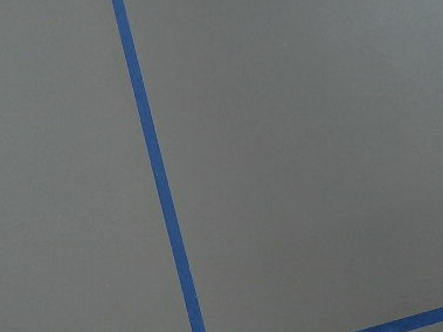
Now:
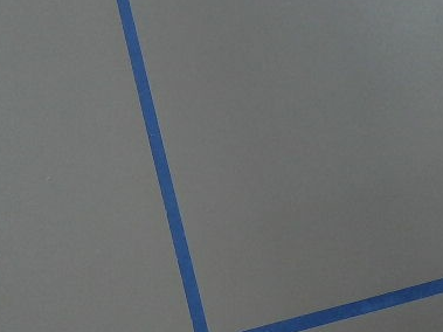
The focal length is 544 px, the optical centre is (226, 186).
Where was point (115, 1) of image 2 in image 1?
[121, 47]
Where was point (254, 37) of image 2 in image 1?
[253, 78]
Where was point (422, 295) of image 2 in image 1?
[421, 324]
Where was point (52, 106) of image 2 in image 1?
[62, 148]
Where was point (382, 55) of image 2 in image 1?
[377, 91]
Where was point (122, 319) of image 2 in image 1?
out of view
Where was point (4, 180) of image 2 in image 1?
[18, 219]
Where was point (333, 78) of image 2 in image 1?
[330, 115]
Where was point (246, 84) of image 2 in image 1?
[246, 123]
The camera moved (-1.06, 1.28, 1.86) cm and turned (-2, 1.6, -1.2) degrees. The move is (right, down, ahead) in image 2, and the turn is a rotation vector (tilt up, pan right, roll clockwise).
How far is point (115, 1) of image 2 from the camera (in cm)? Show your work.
Match in image 1: (121, 47)
Lens distortion: small
Without the rotation = (121, 47) rotated by (2, -1.6, 1.2) degrees = (107, 23)
Disparity in y = 23 - 1 = 22 px
Pixels from centre = 23 - 186 = -163 px
Depth = (focal length · move down - pixels from centre · move ahead) / disparity = (544 · 1.28 - (-163) · 1.86) / 22 = (696.32 - (-303.18)) / 22 = 999.5 / 22 = 45.4 cm
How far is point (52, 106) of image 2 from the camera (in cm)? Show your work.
Match in image 1: (62, 148)
Lens distortion: small
Without the rotation = (62, 148) rotated by (2, -1.6, 1.2) degrees = (46, 125)
Disparity in y = 125 - 106 = 19 px
Pixels from centre = 125 - 186 = -61 px
Depth = (focal length · move down - pixels from centre · move ahead) / disparity = (544 · 1.28 - (-61) · 1.86) / 19 = (696.32 - (-113.46)) / 19 = 809.78 / 19 = 42.6 cm
